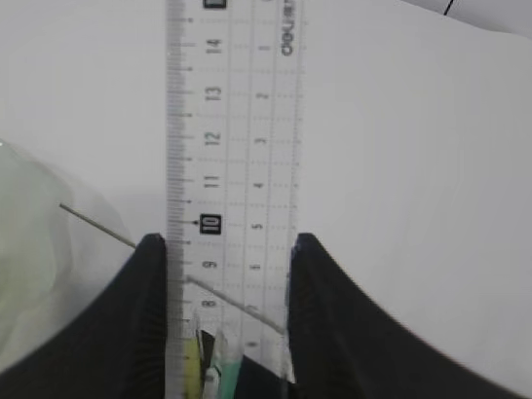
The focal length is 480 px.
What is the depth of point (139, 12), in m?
0.611
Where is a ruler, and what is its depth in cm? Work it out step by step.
Location: (234, 24)
Edges: (167, 183), (297, 183)
Apparent span = 297 - 167 = 130 px
Real span: about 3.2 cm
Distance = focal length * real span / apparent span = 480 * 3.2 / 130 = 11.8 cm
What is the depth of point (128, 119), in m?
0.472
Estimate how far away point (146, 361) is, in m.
0.085
